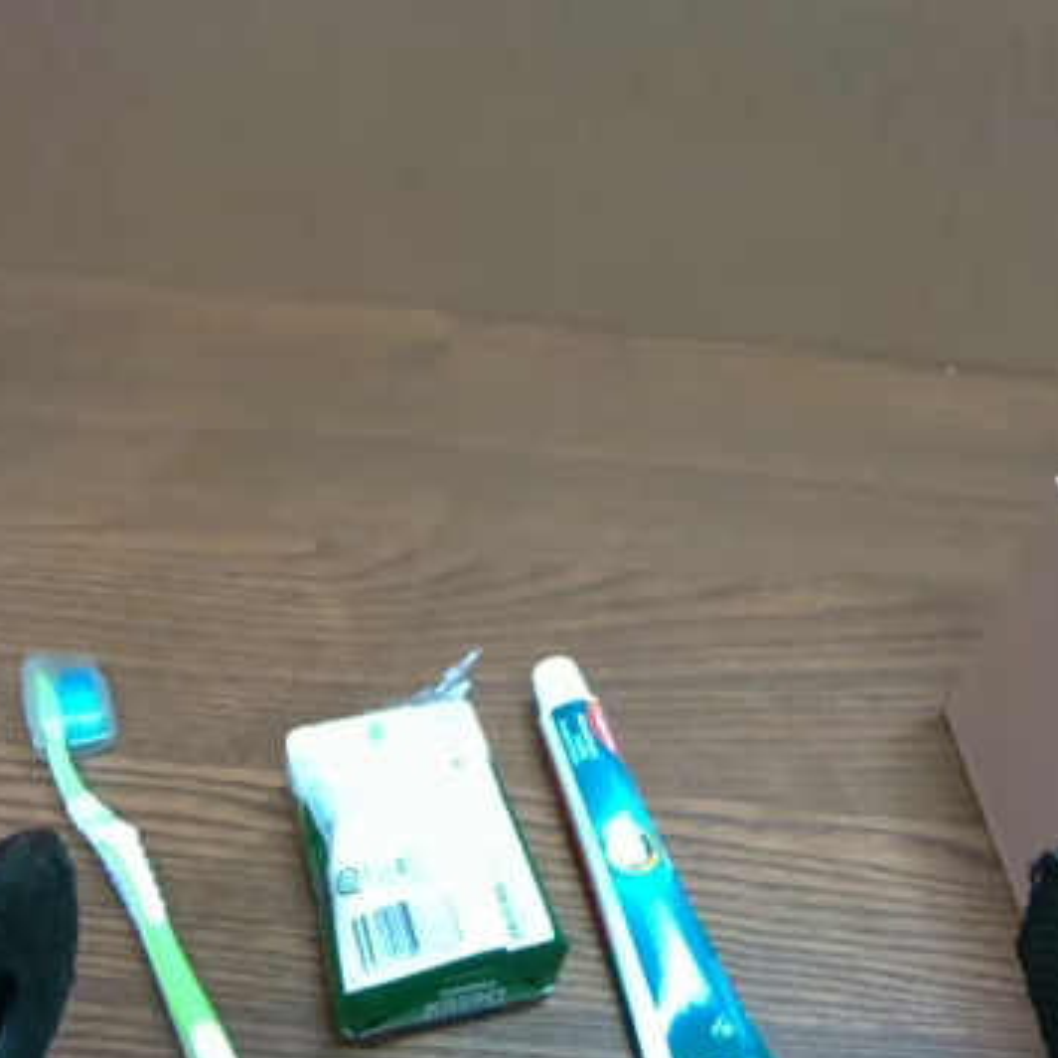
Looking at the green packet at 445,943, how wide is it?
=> 55 mm
